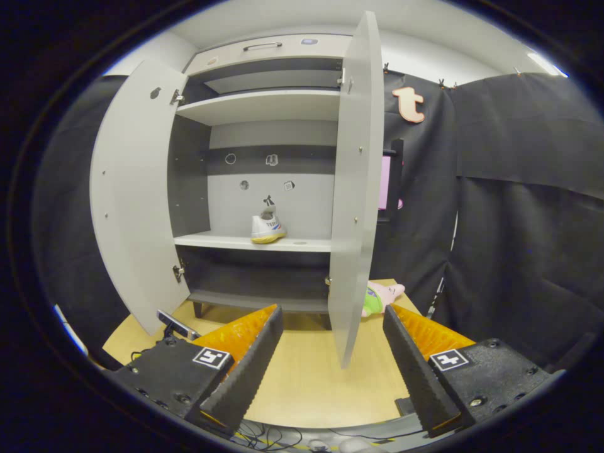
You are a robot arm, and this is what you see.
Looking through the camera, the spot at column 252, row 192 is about 75.7 centimeters away.
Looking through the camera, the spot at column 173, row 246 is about 52.6 centimeters away.
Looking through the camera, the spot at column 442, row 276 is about 104.7 centimeters away.
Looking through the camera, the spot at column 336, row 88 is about 59.4 centimeters away.
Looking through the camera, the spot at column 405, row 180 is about 94.3 centimeters away.
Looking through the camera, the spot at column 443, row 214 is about 94.9 centimeters away.
